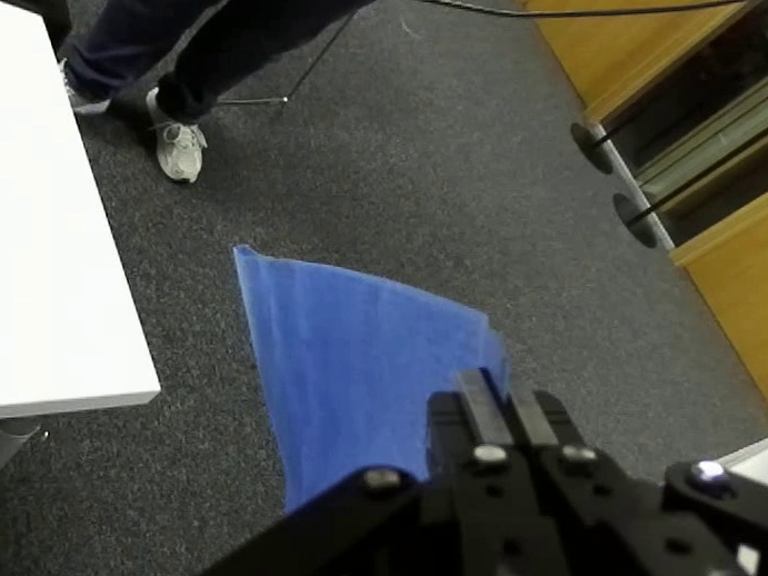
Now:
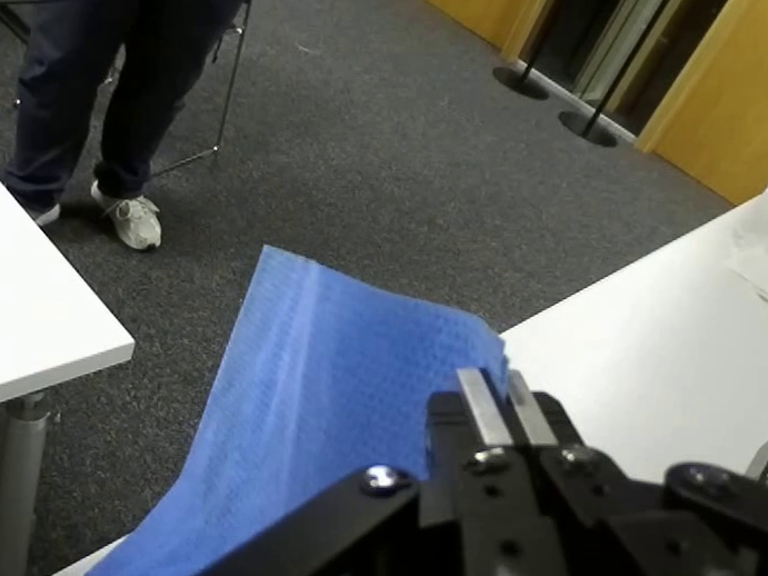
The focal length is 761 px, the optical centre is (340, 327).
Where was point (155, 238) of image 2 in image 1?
[191, 174]
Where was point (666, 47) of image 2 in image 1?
[740, 175]
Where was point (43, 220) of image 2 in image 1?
[89, 110]
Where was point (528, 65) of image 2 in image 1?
[607, 134]
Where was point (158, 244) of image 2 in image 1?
[192, 180]
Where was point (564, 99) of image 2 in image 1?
[625, 182]
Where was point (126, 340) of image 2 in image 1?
[151, 387]
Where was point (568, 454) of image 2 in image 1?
on the gripper
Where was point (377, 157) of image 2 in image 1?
[433, 171]
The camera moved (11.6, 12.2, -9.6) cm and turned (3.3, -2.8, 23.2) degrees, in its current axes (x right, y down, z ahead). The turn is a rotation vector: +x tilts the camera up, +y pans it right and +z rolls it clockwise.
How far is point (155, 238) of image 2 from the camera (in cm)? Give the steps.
Match in image 1: (191, 174)
Lens distortion: small
Without the rotation = (191, 174) rotated by (-3.3, 2.8, -23.2) degrees = (191, 281)
Parallax in y = 281 - 238 = 43 px
Pixels from centre = 281 - 327 = -46 px
Depth = (focal length · move down - pixels from centre · move ahead) / parallax = (761 · 12.2 - (-46) · (-9.6)) / 43 = (9284.2 - 441.6) / 43 = 8842.6 / 43 = 205.6 cm
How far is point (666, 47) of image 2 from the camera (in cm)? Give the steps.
Match in image 1: (740, 175)
Lens distortion: small
Without the rotation = (740, 175) rotated by (-3.3, 2.8, -23.2) degrees = (696, 62)
Parallax in x = 696 - 666 = 30 px
Pixels from centre = 696 - 340 = 356 px
Depth = (focal length · move right - pixels from centre · move ahead) / parallax = (761 · 11.6 - 356 · (-9.6)) / 30 = (8827.6 - (-3417.6)) / 30 = 12245.2 / 30 = 408.2 cm
